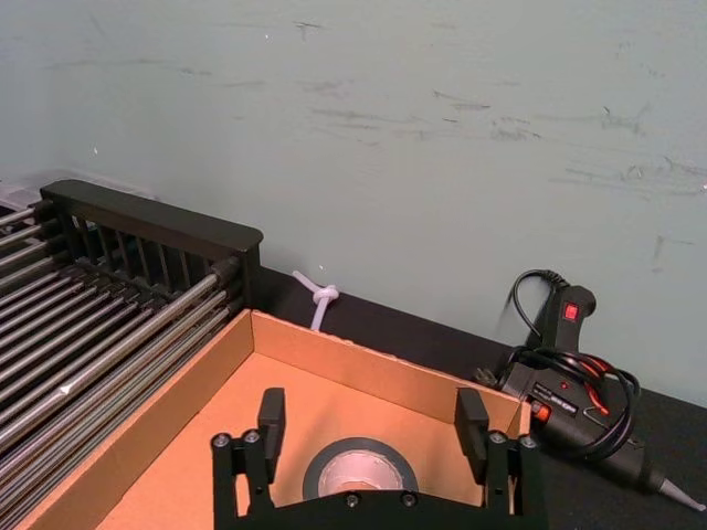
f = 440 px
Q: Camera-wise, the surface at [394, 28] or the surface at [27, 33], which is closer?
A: surface at [394, 28]
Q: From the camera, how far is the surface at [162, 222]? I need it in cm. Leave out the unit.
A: 32.5
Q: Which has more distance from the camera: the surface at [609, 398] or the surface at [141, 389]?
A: surface at [609, 398]
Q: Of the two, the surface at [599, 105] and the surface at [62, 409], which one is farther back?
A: surface at [599, 105]
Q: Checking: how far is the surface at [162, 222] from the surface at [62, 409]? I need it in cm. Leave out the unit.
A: 15.4
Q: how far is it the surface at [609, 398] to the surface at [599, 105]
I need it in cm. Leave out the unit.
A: 20.2
